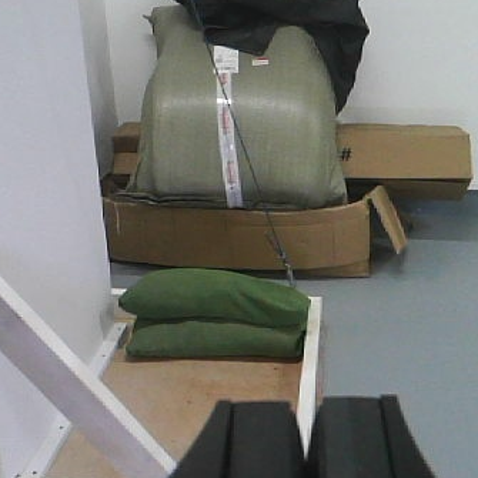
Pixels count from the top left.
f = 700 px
Q: Can you estimate how long the green sack @ [169, 293] is, in metres? Round it. Digits only.
A: 0.5
Q: Which of the cardboard box @ [415, 160] and the green sack @ [169, 293] is the camera farther from?
A: cardboard box
Q: I'm wondering whether the green sack @ [169, 293] is less wide than 0.3 metres. Reply YES or NO.
A: YES.
Q: what's the real distance the large grey-green sack @ [283, 96] to the cardboard box @ [415, 160]
In metres, please. Round it. Digits only.
A: 0.5
Q: Tell me the distance between the camera and the large grey-green sack @ [283, 96]. In metres, please. Round it. Digits only.
A: 2.1
